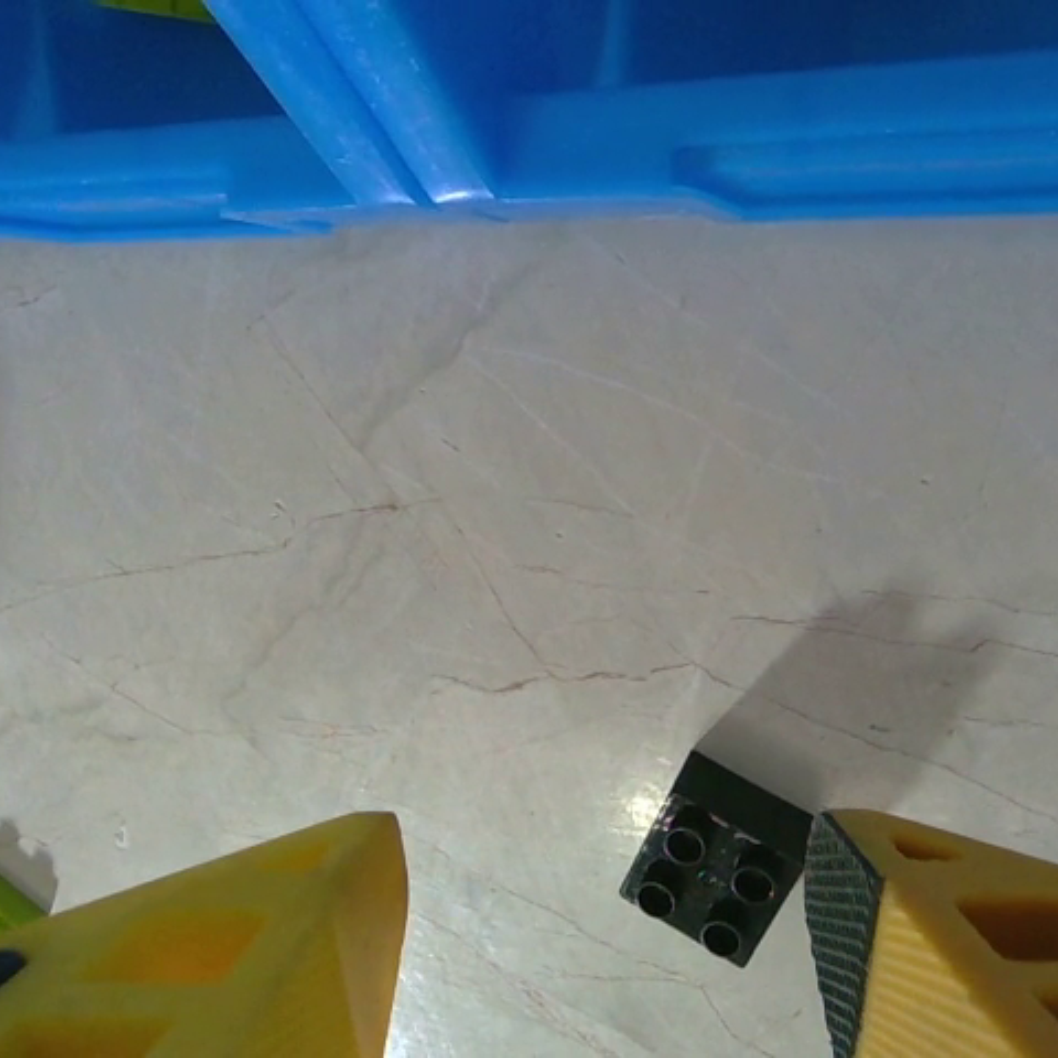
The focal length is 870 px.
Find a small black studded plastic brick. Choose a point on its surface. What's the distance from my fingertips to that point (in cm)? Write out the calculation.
Where the fingertips would meet: pixel (607, 858), depth ≈ 9.3 cm
Small black studded plastic brick: pixel (719, 865), depth ≈ 18.4 cm
Ahead = object depth - fingertip depth = 18.4 - 9.3 = 9.1 cm
Right of the fingertips ≈ 2.5 cm
Down from the fingertips ≈ 3.6 cm
Straight-line distance = √(ahead² + right² + down²) = √(9.1² + 2.5² + 3.6²) = 10.1 cm
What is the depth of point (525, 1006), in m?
0.24
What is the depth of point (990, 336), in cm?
16.3
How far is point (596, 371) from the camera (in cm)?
19.0
